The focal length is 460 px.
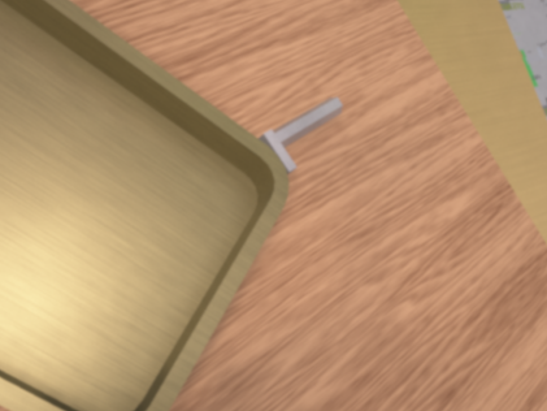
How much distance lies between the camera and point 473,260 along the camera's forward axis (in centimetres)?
24.7

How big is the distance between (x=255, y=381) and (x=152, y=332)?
0.05m

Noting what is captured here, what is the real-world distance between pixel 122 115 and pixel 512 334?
8.89 inches

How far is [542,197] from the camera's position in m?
0.28

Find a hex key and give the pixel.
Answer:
[300, 129]

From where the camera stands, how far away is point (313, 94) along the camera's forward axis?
9.30 inches

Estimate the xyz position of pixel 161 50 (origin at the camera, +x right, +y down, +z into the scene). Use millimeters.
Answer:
(-50, -69, 210)

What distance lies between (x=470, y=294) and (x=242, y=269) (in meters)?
0.14

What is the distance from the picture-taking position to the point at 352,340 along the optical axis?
0.674ft

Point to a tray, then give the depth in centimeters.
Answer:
(53, 198), 17.1 centimeters

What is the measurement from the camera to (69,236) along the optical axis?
0.17 m

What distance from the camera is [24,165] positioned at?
6.71 inches

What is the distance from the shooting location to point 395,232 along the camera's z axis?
0.23m

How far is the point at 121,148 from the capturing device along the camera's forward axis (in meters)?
0.19

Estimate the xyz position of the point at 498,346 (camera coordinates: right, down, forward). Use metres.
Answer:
(0.119, 0.075, 0.237)
